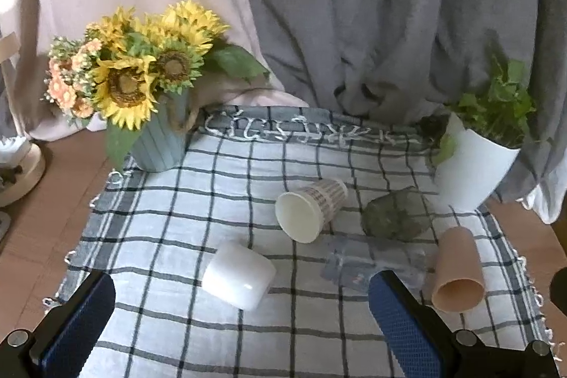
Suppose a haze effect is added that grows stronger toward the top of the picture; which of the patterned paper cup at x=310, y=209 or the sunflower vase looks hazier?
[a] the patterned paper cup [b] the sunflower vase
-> b
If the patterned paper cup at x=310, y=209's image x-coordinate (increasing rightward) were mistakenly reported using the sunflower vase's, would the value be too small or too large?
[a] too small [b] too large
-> a
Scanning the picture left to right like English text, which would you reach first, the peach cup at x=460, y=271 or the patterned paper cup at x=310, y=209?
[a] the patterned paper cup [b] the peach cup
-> a
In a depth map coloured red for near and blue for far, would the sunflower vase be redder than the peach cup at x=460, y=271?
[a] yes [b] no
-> b
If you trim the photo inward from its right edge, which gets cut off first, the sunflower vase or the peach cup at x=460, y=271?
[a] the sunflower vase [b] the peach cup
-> b
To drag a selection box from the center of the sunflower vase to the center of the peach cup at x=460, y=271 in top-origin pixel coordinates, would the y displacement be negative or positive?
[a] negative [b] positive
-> b
